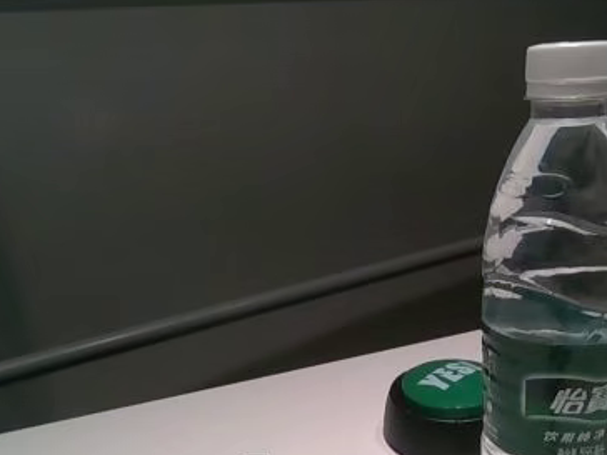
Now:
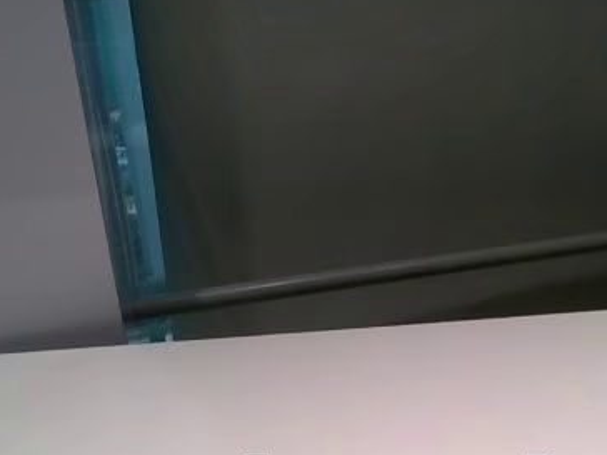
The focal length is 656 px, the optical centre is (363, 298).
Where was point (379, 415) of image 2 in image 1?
out of view
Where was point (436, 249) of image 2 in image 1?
[239, 290]
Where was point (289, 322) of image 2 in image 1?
[85, 388]
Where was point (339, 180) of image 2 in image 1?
[119, 230]
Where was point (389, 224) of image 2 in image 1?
[183, 270]
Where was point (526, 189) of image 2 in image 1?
[324, 218]
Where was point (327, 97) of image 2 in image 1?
[92, 142]
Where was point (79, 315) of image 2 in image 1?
out of view
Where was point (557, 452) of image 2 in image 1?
out of view
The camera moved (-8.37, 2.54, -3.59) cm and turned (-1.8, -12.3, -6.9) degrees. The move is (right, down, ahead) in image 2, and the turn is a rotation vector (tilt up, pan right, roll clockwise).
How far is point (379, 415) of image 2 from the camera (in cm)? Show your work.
Same point in image 1: out of view, so can't triangulate
Depth ~ 41.5 cm
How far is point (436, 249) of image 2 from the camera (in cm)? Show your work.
Same point in image 1: (239, 290)
Lens distortion: small
Without the rotation = (239, 290) rotated by (1.8, 12.3, 6.9) degrees = (384, 263)
Parallax in x = 384 - 436 = -52 px
Pixels from centre = 384 - 363 = 21 px
Depth = (focal length * move right - pixels from centre * move ahead) / parallax = (656 * (-8.37) - 21 * (-3.59)) / (-52) = (-5490.72 - (-75.39)) / (-52) = -5415.33 / (-52) = 104.1 cm
